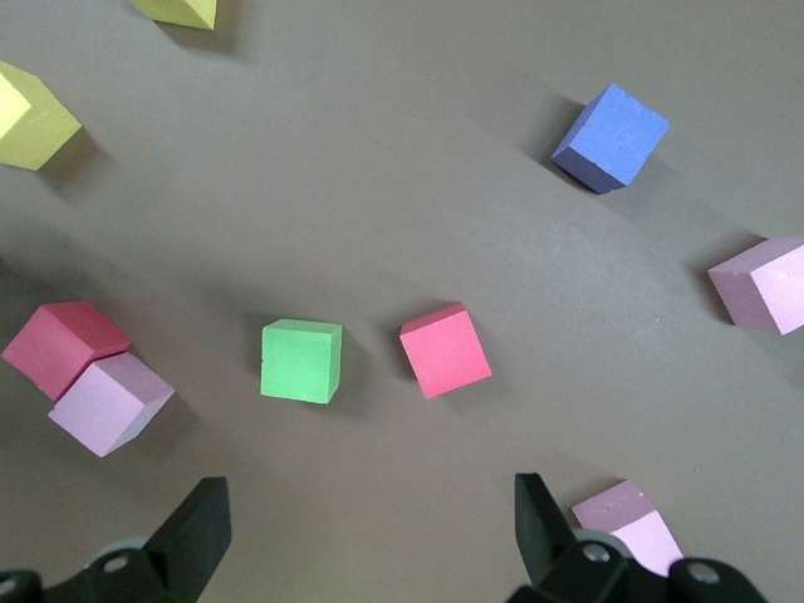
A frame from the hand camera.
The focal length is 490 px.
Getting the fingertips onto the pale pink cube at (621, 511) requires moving 21 centimeters to the right, 16 centimeters down and 25 centimeters forward.
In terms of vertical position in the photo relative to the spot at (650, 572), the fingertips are further up.
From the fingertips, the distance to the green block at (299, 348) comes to 26 centimeters.
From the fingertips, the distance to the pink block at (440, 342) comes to 24 centimeters.
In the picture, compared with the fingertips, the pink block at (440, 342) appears higher.
